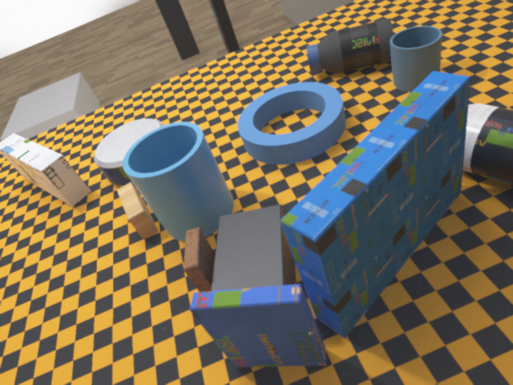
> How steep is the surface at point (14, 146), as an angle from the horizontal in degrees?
0 deg
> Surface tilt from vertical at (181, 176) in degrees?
0 deg
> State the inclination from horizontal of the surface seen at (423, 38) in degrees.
89 deg
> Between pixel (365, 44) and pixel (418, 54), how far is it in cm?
7.3 centimeters
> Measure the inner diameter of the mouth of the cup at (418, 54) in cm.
4.3 centimeters
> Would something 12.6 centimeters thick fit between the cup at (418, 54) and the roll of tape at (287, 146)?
no
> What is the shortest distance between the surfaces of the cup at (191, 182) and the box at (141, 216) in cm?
0.7 centimeters
